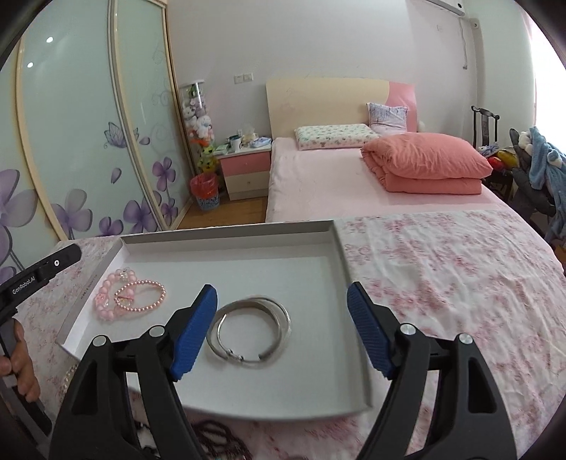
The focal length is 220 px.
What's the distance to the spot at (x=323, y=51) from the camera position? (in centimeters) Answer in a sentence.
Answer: I'd say 151.2 centimetres.
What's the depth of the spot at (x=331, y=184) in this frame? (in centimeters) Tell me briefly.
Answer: Somewhere near 110.0 centimetres.
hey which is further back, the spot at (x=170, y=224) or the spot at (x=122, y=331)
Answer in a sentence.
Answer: The more distant is the spot at (x=170, y=224).
